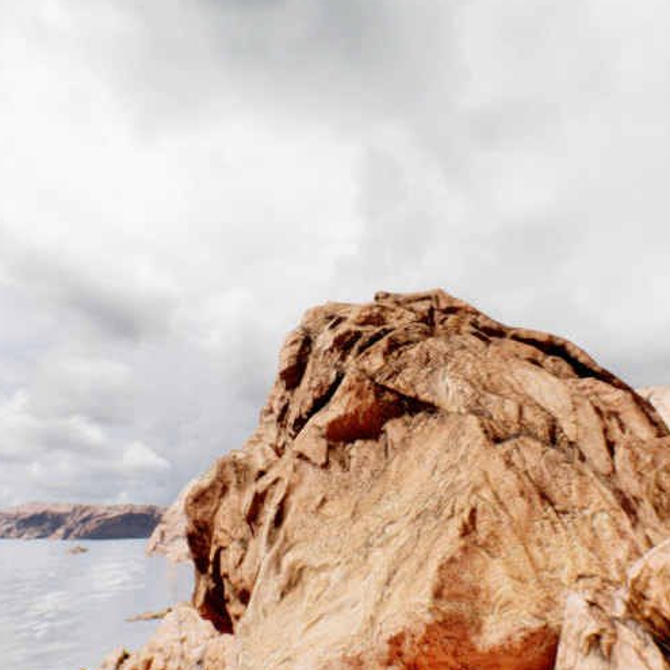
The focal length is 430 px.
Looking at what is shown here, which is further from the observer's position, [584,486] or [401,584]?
[584,486]

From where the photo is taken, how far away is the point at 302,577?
60.9 feet

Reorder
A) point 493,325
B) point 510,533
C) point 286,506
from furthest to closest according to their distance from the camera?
point 493,325
point 286,506
point 510,533

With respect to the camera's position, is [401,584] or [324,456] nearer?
[401,584]

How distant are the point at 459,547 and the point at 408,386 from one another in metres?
9.75

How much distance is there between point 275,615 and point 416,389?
505 inches

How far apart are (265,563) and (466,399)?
12864 mm

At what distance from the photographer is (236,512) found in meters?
26.9

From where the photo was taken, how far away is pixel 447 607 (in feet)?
49.5

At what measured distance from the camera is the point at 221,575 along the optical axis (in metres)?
27.1

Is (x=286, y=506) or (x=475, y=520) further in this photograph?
(x=286, y=506)

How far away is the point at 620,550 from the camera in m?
17.3

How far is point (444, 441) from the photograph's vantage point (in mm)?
21671

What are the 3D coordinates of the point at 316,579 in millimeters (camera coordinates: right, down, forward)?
(-749, 10117, 18178)

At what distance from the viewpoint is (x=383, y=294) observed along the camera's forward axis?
122ft

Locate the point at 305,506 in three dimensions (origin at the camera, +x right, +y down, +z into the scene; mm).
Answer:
(-1436, 8552, 21751)

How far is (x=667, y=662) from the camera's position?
12507 mm

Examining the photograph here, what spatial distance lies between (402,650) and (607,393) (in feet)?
70.7

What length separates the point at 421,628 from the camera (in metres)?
14.6

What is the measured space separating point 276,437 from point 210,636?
96.4 feet

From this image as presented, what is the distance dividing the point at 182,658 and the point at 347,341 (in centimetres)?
4099

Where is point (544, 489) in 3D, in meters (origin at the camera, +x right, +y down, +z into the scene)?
(9.51, 7.04, 19.48)

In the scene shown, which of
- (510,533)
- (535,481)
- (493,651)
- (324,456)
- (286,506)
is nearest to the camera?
(493,651)
